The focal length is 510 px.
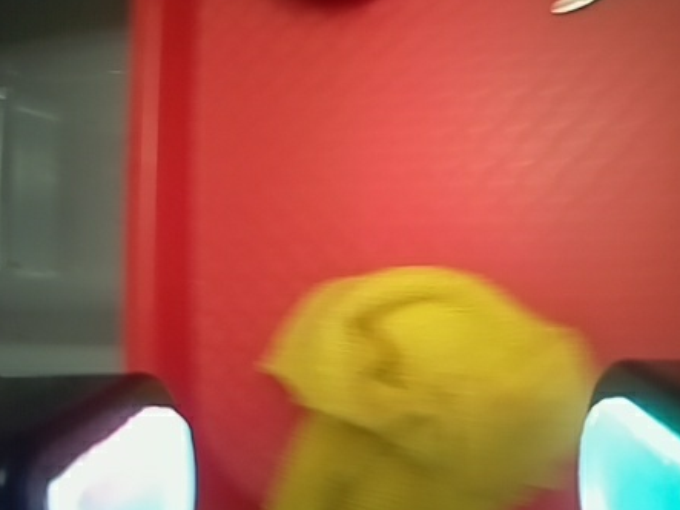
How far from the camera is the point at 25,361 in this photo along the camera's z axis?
0.704ft

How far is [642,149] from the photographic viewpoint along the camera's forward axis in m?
0.152

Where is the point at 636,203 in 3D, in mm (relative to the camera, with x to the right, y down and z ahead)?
(93, -16, 152)

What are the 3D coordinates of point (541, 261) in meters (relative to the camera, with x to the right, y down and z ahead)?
(0.064, 0.002, 0.158)

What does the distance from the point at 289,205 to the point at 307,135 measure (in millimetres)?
25

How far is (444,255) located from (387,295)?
0.088 ft

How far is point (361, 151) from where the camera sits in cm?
17.1

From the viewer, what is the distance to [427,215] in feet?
0.544

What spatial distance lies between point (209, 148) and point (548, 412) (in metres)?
0.141

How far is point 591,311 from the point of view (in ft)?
0.505

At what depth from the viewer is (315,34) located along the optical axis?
0.578 ft

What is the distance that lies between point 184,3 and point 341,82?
6.8cm

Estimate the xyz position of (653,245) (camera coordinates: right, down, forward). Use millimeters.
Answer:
(97, -3, 151)

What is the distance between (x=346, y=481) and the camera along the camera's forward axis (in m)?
0.154

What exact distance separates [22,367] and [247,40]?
0.538ft

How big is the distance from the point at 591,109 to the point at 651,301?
0.064 m

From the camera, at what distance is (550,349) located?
144 millimetres

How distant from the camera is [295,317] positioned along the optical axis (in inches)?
6.82
